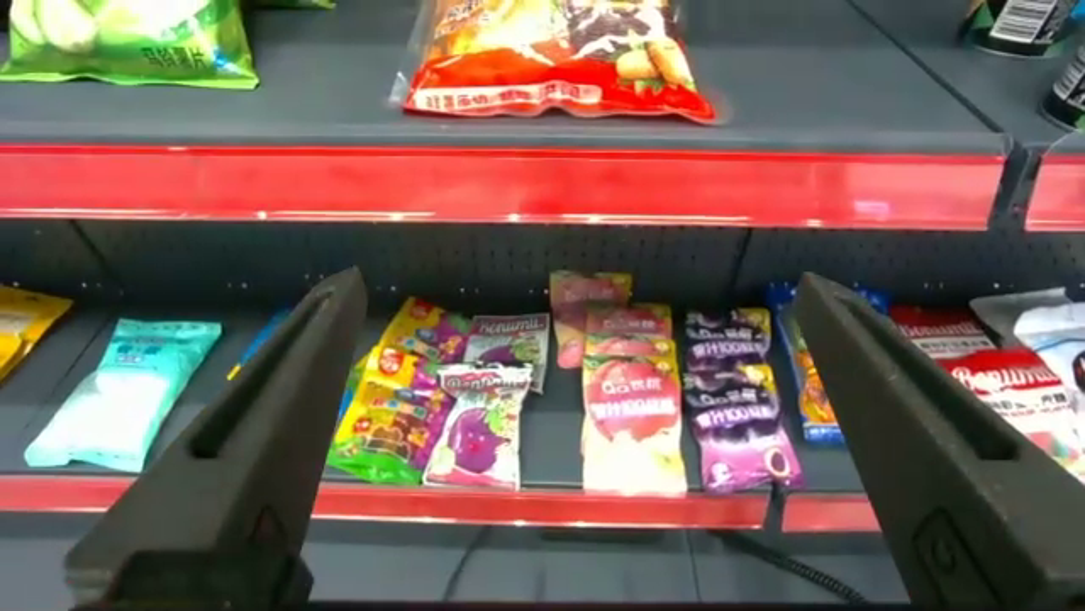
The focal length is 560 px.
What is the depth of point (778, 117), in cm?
32.0
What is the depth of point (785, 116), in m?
0.322
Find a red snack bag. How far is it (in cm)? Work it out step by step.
Position in the image: (561, 58)
Edges: (419, 54), (688, 62)
Size in the image = √((688 - 419)² + (62 - 54)²) = 269 px
Real size ≈ 15.5 cm
Distance = focal length · real size / size in the image = 560 · 15.5 / 269 = 32.3 cm
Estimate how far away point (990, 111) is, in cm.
32.8
